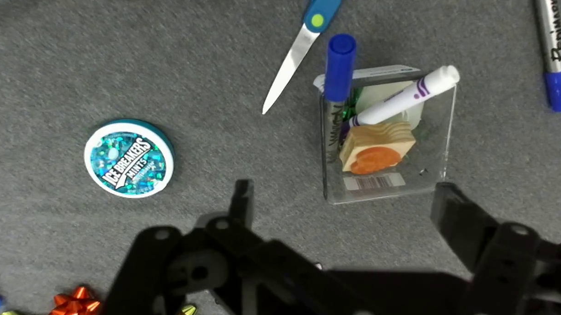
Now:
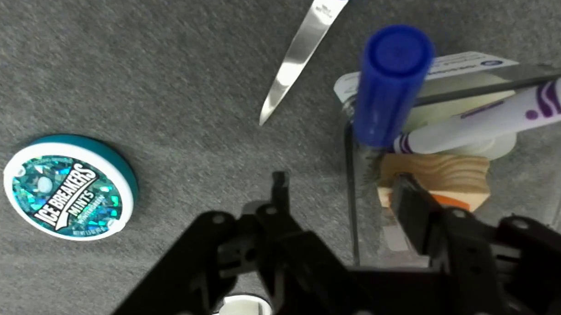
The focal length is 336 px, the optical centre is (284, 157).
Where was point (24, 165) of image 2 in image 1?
[102, 138]
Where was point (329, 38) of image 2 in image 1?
[308, 56]
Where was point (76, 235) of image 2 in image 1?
[129, 193]
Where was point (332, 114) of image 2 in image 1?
[311, 106]
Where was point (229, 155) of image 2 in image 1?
[241, 136]
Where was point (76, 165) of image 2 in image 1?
[138, 139]
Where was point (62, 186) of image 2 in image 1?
[125, 154]
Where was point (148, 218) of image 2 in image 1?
[179, 184]
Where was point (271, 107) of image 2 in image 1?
[270, 101]
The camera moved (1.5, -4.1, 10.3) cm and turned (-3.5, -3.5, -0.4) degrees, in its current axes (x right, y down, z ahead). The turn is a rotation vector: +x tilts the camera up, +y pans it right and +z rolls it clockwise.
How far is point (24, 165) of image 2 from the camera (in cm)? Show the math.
Same point in image 1: (102, 138)
Lens distortion: small
With the camera's turn undone = (102, 138) rotated by (3.5, 3.5, 0.4) degrees = (127, 117)
Disparity in x = 127 − 24 = 103 px
Pixels from centre = 127 − 284 = -157 px
Depth = (focal length × move right − pixels from centre × move ahead) ÷ disparity = (336 × 1.5 − (-157) × 10.3) ÷ 103 = (504 − (-1617.1)) ÷ 103 = 2121.1 ÷ 103 = 20.6 cm
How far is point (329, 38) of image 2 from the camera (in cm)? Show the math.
Same point in image 1: (308, 56)
Lens distortion: small
With the camera's turn undone = (308, 56) rotated by (3.5, 3.5, 0.4) degrees = (330, 33)
Disparity in y = 33 − 38 = -5 px, too small to triangulate
Depth by eye ≈ 19.7 cm
